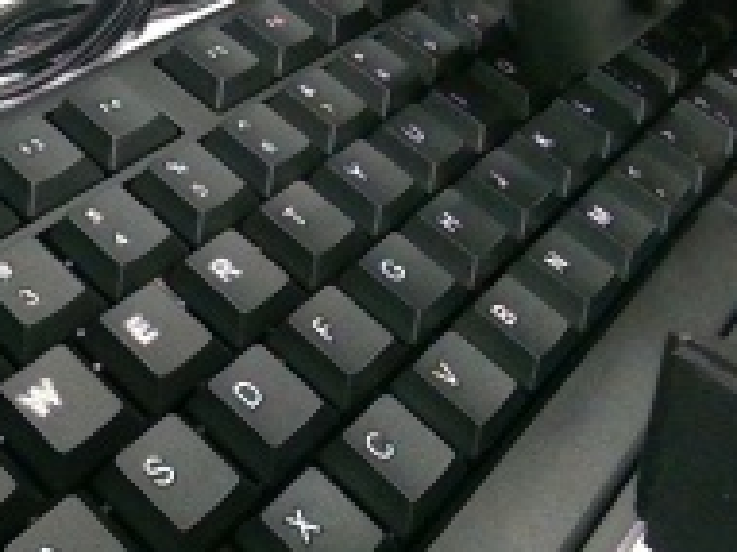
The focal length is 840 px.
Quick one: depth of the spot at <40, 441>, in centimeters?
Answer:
Around 10.9 cm.
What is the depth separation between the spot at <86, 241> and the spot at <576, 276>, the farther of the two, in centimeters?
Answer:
It's 3.4 cm deeper.
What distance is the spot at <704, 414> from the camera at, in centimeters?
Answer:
Maybe 8.4 cm.
